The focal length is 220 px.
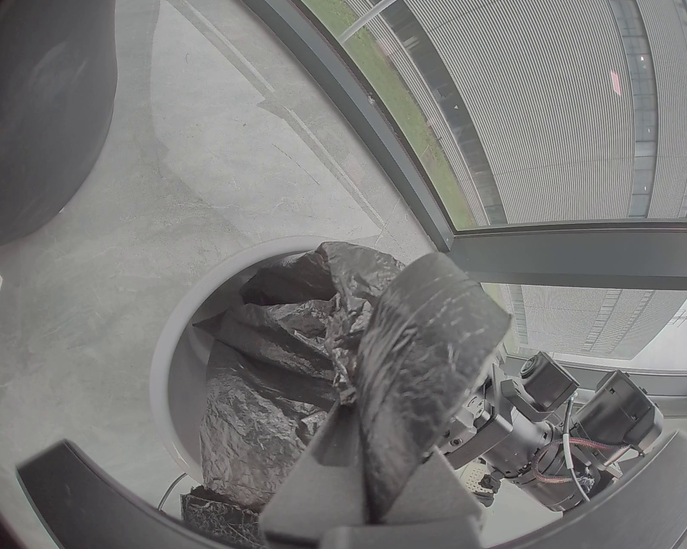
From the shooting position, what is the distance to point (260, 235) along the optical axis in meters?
0.364

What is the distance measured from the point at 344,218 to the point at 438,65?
0.409 metres

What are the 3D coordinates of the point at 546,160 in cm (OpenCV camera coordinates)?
(49.1, -27.7, 36.4)

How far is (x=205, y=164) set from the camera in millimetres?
297

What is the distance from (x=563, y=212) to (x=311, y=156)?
0.693 meters

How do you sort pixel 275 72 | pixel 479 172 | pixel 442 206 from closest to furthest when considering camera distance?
pixel 275 72, pixel 479 172, pixel 442 206

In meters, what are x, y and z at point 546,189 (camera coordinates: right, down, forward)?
(0.537, -0.224, 0.421)

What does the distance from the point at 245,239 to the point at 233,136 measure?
17.8 cm

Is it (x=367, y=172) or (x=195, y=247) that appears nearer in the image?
(x=195, y=247)

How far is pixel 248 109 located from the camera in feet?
1.062

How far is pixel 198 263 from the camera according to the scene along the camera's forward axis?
30.6 cm

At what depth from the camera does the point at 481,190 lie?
0.539m

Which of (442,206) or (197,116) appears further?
(442,206)

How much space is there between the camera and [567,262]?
15.48 inches

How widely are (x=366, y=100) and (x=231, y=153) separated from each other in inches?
13.29

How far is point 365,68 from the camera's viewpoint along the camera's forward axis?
15.43 inches

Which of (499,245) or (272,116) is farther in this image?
(499,245)

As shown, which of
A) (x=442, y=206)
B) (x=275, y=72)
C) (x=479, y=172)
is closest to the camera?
(x=275, y=72)

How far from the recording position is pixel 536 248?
478 mm

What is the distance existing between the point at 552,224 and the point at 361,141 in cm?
58.4

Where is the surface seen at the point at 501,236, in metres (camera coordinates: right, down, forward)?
(0.488, -0.114, 0.577)

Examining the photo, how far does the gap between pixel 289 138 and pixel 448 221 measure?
552mm

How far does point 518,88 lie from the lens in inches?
11.01
